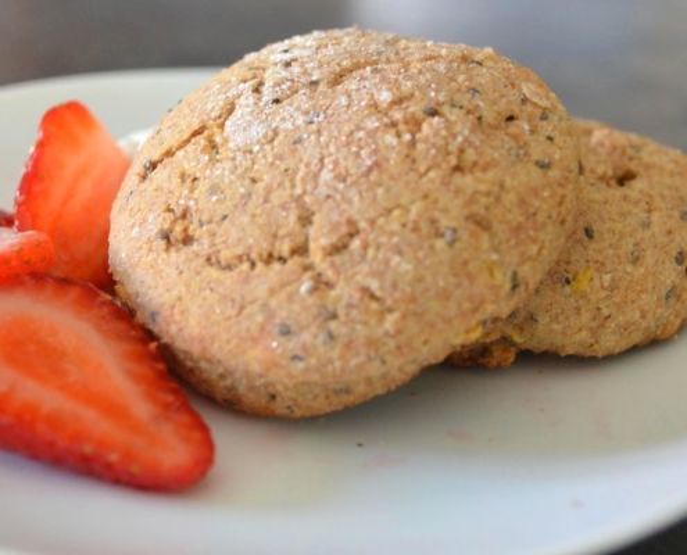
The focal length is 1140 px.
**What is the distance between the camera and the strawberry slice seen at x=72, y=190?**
0.188 meters

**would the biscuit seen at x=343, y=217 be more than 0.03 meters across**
yes

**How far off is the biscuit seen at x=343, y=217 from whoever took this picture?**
0.148 meters

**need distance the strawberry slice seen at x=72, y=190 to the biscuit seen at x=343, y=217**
0.060 meters

